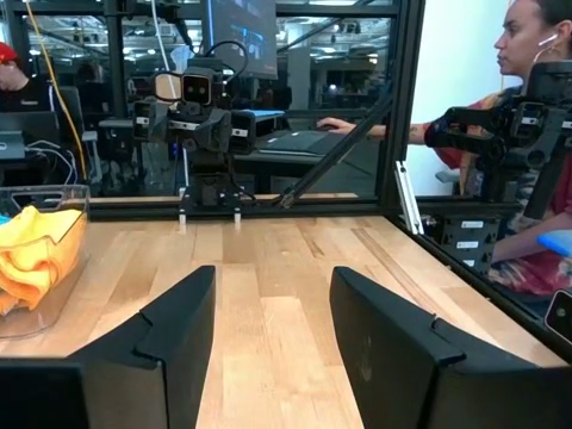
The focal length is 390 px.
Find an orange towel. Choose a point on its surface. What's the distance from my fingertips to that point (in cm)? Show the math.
Where the fingertips would meet: at (277, 286), depth ≈ 11.0 cm
Orange towel: at (36, 242), depth ≈ 39.8 cm
Ahead = object depth - fingertip depth = 39.8 - 11.0 = 28.8 cm
Right of the fingertips ≈ -22.3 cm
Down from the fingertips ≈ 0.6 cm
Distance = √(ahead² + right² + down²) = √(28.8² + (-22.3)² + 0.6²) = 36.4 cm
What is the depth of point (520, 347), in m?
0.39
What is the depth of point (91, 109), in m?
2.52
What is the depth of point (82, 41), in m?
2.37
